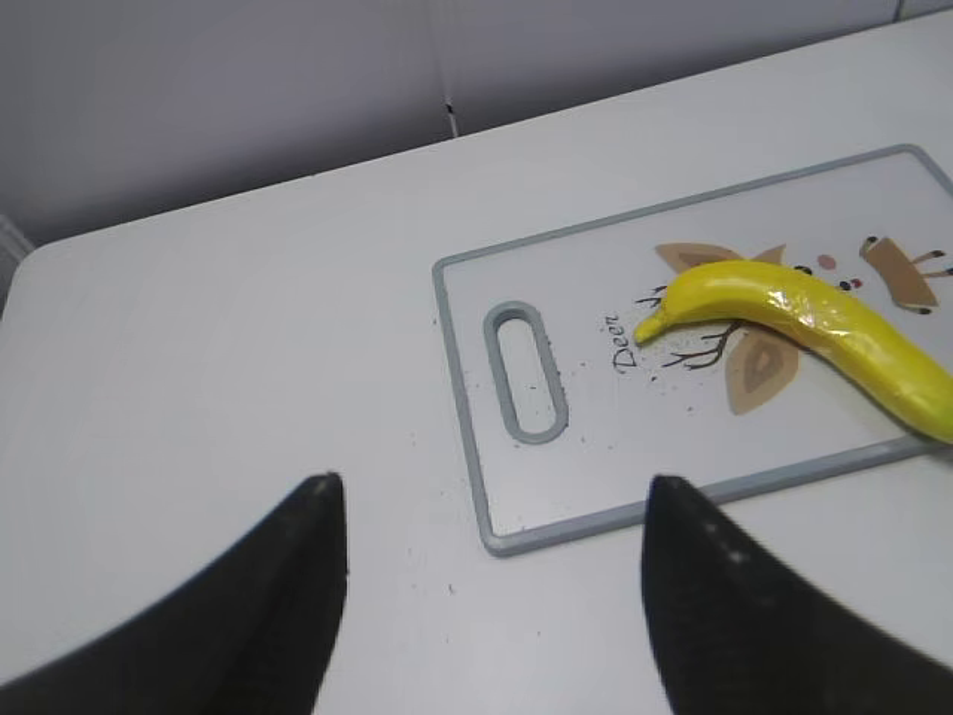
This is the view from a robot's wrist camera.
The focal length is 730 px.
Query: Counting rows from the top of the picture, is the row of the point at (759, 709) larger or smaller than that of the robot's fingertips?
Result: Larger
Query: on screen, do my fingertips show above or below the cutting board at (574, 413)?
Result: Below
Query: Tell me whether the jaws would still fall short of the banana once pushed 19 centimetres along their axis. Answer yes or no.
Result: Yes
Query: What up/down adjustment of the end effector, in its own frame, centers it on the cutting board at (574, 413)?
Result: Down by 12.9 centimetres
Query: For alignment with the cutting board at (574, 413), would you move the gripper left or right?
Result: Right
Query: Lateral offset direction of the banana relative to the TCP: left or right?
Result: Right
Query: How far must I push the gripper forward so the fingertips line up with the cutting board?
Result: Approx. 30.2 centimetres
